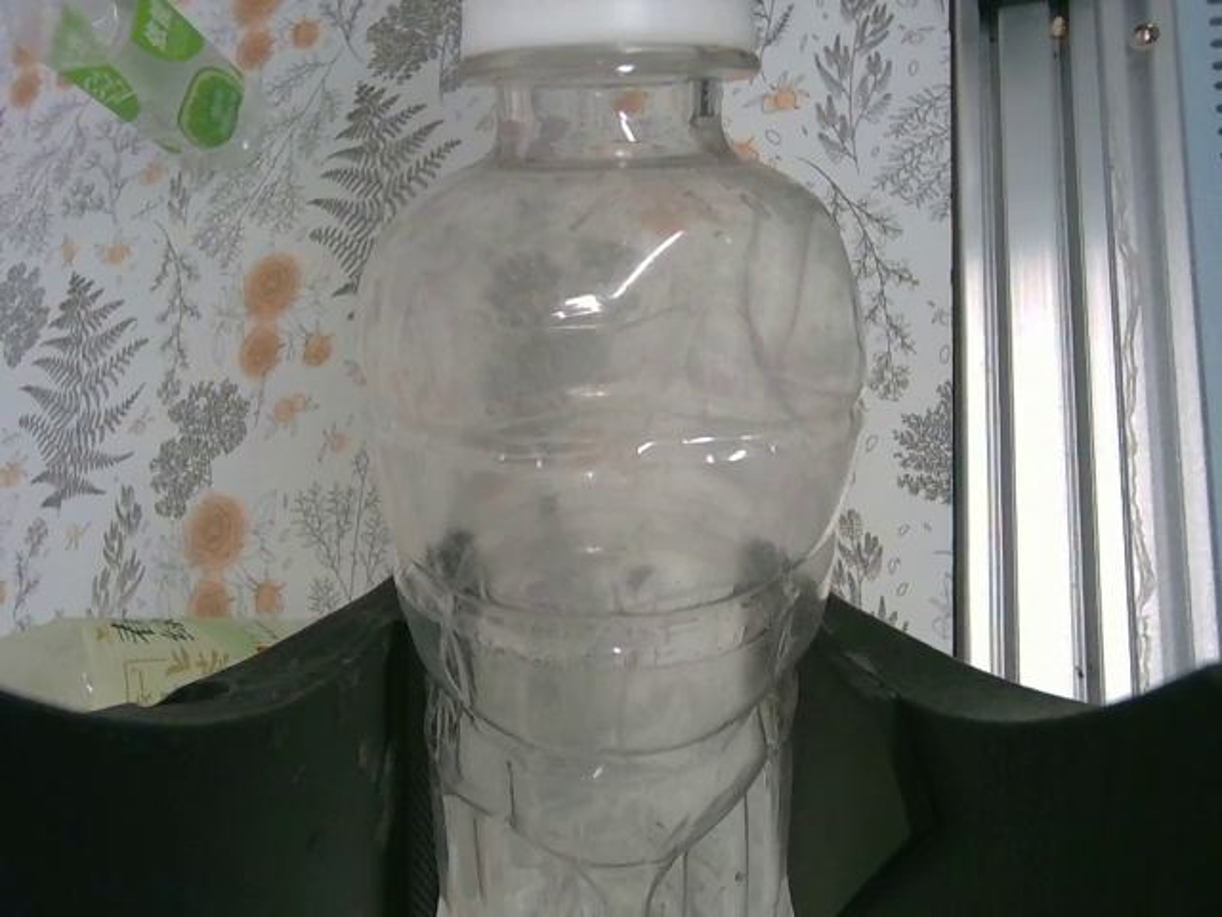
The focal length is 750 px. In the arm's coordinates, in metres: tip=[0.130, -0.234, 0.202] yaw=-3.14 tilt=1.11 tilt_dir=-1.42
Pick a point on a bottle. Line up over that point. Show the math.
Bottle: pixel (613, 348)
Where the gripper would land: (610, 554)
Error right in the image ≈ 0.023 m
Error up in the image ≈ 0.013 m
Image right, in the arm's axes = (cos(yaw), sin(yaw)) = (cos(-3.14), sin(-3.14)) = (-1.000, -0.002)
Image up, in the arm's axes = (-sin(yaw), cos(yaw)) = (0.002, -1.000)
Move = error right * image right + error up * image up = 0.023 * (-1.000, -0.002) + 0.013 * (0.002, -1.000) = (-0.023, -0.013) m
Goal = tip + move = (0.130, -0.234) + (-0.023, -0.013) = (0.107, -0.247) m
Distance to move = sqrt((-0.023)^2 + (-0.013)^2) = 0.026 m
Lined up already (within 0.02 m)? 0.026 >= 0.02, so no
